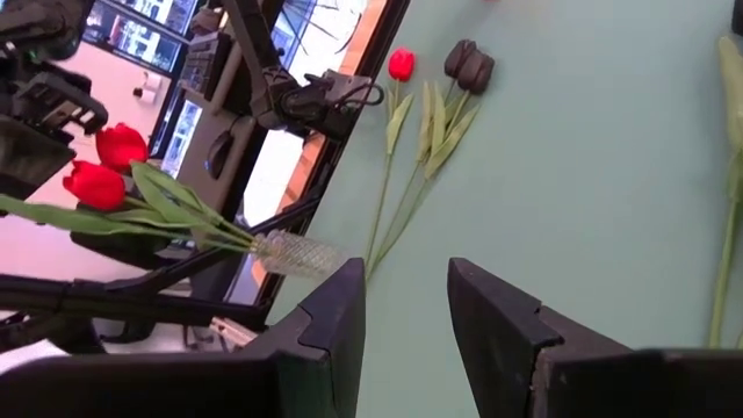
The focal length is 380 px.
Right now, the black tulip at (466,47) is 15.6 inches from the gripper tips.
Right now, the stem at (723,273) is 9.4 inches from the gripper tips.
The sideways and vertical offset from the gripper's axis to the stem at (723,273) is 8.0 inches to the right and 2.5 inches down.
